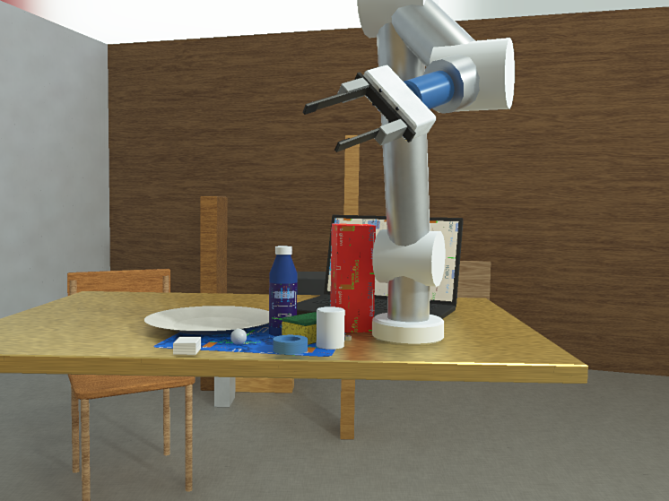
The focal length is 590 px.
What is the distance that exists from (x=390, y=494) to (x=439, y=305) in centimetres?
134.1

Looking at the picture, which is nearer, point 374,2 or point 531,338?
point 374,2

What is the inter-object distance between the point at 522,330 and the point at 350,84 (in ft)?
2.082

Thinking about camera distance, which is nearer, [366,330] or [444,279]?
[366,330]

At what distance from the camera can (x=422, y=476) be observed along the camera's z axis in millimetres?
2528

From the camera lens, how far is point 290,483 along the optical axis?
2449 mm

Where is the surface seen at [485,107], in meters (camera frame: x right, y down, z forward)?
(0.216, -0.204, 0.845)

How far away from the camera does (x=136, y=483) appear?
2432 millimetres

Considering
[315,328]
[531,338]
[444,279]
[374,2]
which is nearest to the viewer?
[374,2]

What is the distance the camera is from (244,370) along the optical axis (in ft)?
2.949

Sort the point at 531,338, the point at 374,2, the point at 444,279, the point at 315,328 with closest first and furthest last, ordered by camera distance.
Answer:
1. the point at 374,2
2. the point at 315,328
3. the point at 531,338
4. the point at 444,279

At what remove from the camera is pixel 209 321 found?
1151 millimetres

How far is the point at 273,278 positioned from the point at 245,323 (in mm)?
145

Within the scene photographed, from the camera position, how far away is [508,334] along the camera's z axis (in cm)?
109.2

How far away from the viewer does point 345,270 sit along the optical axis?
1.074 m

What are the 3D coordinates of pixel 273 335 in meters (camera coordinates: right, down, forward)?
(-0.107, 0.151, 1.052)

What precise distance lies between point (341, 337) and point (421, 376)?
0.147 metres

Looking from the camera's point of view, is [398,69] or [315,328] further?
[315,328]

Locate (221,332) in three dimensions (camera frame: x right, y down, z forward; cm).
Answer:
(-20.0, 14.6, 105.2)

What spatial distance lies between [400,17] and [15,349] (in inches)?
30.99

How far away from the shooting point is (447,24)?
85.3cm

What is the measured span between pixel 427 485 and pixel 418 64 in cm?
199.3

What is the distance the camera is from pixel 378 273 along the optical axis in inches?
40.62
